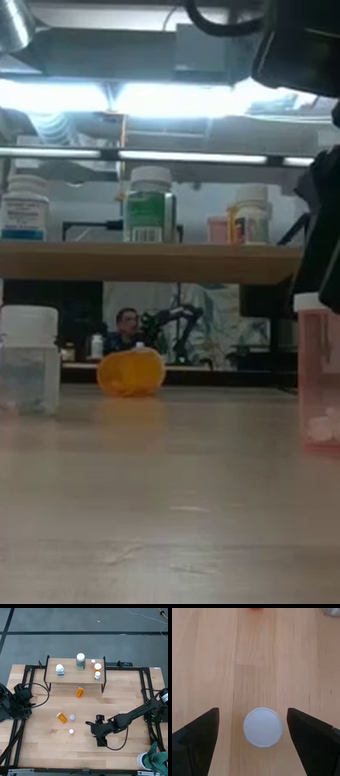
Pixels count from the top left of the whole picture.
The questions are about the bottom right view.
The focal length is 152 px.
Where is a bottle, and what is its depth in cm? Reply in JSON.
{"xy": [263, 727], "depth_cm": 9.8}
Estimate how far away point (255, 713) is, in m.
0.101
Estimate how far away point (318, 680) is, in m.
0.165
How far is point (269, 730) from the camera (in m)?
0.097
